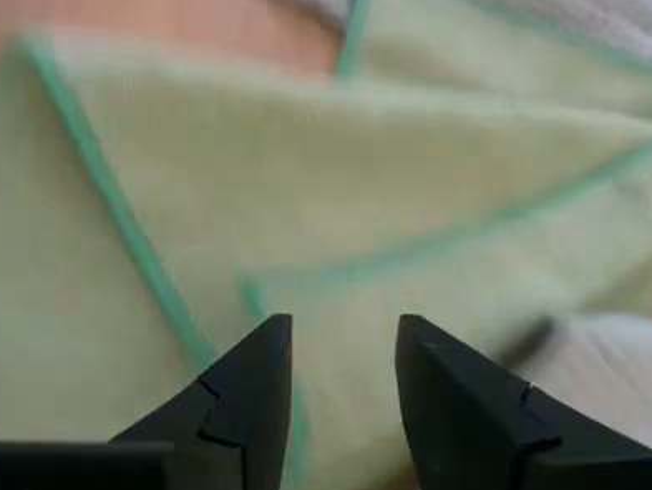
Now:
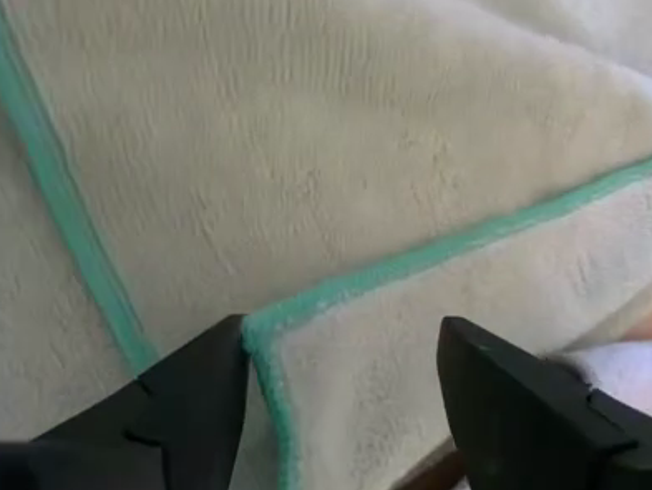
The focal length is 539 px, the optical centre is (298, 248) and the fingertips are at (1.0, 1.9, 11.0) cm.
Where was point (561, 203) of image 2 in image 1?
[526, 206]
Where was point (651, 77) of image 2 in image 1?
[584, 110]
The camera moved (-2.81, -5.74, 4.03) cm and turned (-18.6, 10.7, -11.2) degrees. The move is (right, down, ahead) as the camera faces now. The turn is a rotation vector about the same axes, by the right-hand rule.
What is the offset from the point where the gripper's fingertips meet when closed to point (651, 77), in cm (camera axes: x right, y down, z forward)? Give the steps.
Same point in image 1: (584, 110)
Lens distortion: small
With the camera's turn undone = (584, 110) rotated by (18.6, -10.7, 11.2) degrees = (531, -23)
Shift in x = 531 - 651 = -120 px
Pixels from centre = 531 - 298 = 233 px
Depth = (focal length · move right - pixels from centre · move ahead) / shift = (539 · (-2.81) - 233 · 4.03) / (-120) = (-1514.59 - 938.99) / (-120) = -2453.58 / (-120) = 20.4 cm
Right of the camera ≈ 13.5 cm
Down from the camera ≈ -6.6 cm
From the fingertips = (right, down, depth) - fingertips = (13.5, -6.6, 20.4) - (1.0, 1.9, 11.0) = (12.5, -8.5, 9.4) cm
Between the fingers? no
